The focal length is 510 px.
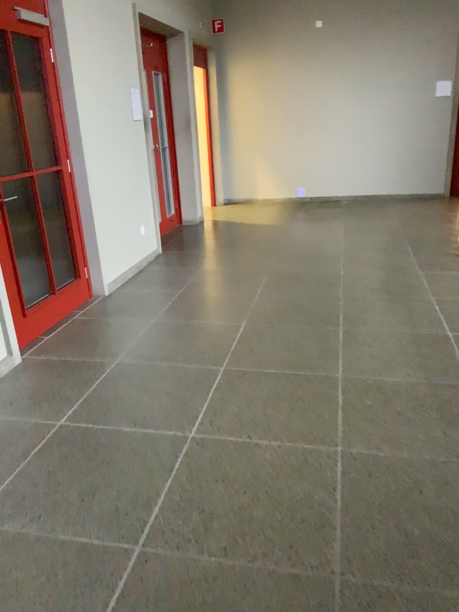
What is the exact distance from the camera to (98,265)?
14.0 ft

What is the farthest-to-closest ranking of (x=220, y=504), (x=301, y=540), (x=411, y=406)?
(x=411, y=406) → (x=220, y=504) → (x=301, y=540)

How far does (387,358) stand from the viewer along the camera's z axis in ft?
10.00

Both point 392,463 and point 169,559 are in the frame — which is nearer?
point 169,559

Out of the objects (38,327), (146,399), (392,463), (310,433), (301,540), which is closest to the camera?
(301,540)

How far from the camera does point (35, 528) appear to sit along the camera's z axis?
1.88m

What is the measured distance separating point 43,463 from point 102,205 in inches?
102

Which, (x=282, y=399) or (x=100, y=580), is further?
(x=282, y=399)

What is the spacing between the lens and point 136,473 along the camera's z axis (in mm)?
2160

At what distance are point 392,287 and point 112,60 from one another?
3.13m

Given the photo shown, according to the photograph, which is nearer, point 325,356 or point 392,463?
point 392,463

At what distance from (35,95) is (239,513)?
3089 millimetres

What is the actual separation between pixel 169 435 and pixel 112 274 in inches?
96.4

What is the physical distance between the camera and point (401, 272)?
4.61 m

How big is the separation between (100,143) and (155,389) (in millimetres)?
2419

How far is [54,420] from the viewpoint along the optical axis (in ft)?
8.42

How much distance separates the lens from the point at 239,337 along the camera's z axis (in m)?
3.43

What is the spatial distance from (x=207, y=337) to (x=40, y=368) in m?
1.08

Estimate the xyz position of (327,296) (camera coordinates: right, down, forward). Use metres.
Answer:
(0.80, -0.02, 4.09)

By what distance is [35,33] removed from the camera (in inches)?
137

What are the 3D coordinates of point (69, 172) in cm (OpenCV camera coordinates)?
(-124, -99, 393)

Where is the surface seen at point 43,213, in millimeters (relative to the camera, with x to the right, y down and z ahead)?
(-1386, -646, 3781)

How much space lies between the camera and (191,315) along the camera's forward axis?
384 centimetres
